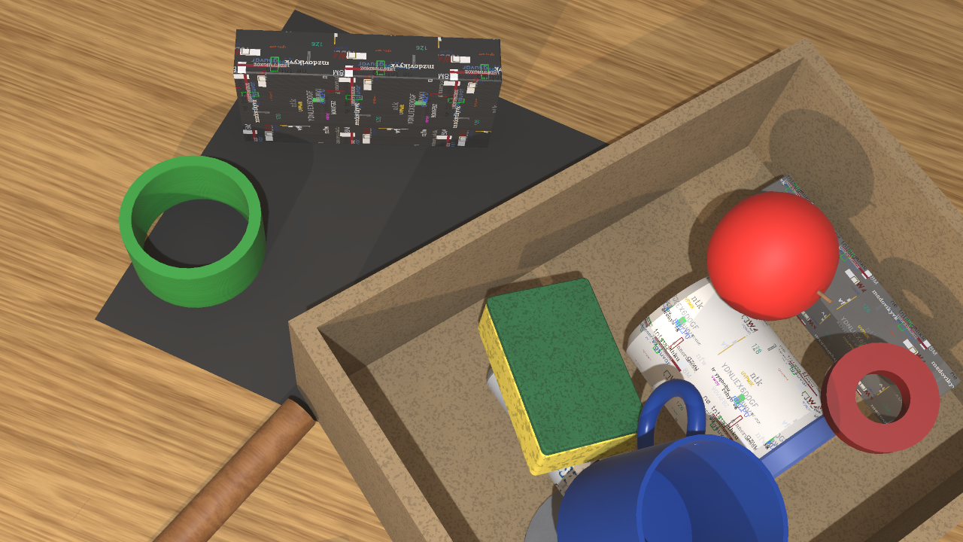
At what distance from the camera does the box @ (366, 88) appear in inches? 29.8
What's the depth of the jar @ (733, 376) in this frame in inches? 27.0
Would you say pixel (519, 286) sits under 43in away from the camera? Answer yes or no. Yes
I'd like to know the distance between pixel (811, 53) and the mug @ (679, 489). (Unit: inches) 12.2
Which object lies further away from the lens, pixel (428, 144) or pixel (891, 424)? pixel (428, 144)
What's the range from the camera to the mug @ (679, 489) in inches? 25.9
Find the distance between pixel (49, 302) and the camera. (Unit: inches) 29.5
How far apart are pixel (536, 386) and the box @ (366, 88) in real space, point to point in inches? 9.7
